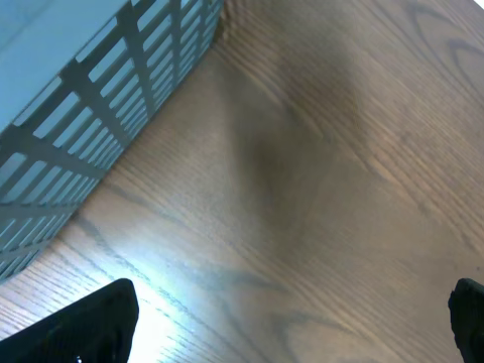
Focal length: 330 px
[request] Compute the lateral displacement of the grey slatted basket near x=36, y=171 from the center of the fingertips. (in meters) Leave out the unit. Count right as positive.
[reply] -0.144
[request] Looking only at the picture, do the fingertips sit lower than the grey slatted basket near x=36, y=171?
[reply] yes
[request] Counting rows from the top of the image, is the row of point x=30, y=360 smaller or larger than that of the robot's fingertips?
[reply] larger
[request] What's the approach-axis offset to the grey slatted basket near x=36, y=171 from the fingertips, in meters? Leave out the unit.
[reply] 0.097
